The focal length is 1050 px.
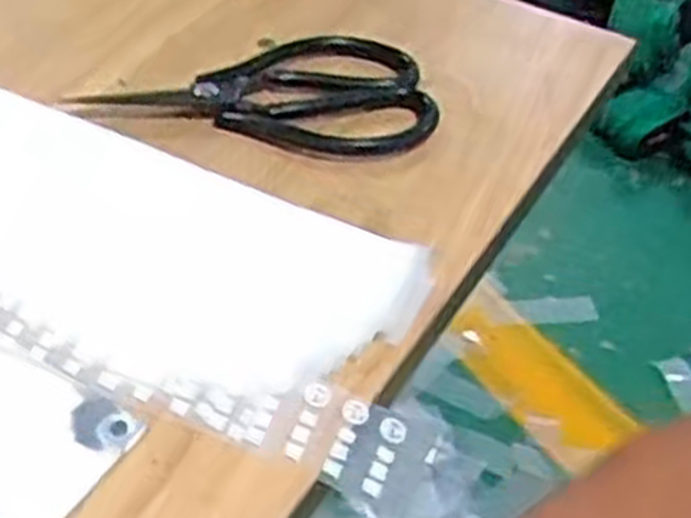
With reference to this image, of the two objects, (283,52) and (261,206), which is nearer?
(261,206)

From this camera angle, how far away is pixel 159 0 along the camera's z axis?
2.083ft

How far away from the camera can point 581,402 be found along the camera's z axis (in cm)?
140.0

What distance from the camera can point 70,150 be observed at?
524 millimetres

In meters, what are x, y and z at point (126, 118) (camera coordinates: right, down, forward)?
(-0.112, -0.073, 0.530)

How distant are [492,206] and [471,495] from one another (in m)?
0.834

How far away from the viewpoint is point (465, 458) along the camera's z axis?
1.337 meters

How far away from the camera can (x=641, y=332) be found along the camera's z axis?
1508mm

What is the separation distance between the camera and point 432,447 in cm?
134.3

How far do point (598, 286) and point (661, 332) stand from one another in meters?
0.108

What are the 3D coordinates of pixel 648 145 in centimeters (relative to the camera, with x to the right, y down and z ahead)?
(46.3, -17.7, 169.5)

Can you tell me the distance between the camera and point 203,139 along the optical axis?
20.93 inches

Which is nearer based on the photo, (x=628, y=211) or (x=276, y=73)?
(x=276, y=73)

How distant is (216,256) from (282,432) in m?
0.135

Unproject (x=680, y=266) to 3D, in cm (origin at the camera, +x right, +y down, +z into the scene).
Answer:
(47.6, 1.0, 159.0)

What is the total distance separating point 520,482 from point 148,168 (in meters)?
0.920

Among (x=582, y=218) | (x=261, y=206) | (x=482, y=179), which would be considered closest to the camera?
(x=261, y=206)

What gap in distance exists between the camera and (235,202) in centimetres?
49.7

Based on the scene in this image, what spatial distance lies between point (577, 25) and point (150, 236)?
28.3cm

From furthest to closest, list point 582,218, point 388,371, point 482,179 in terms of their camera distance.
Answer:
point 582,218 → point 482,179 → point 388,371

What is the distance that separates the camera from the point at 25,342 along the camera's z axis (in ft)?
1.404

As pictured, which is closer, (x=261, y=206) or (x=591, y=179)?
(x=261, y=206)

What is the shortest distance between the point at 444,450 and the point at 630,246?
0.475 meters
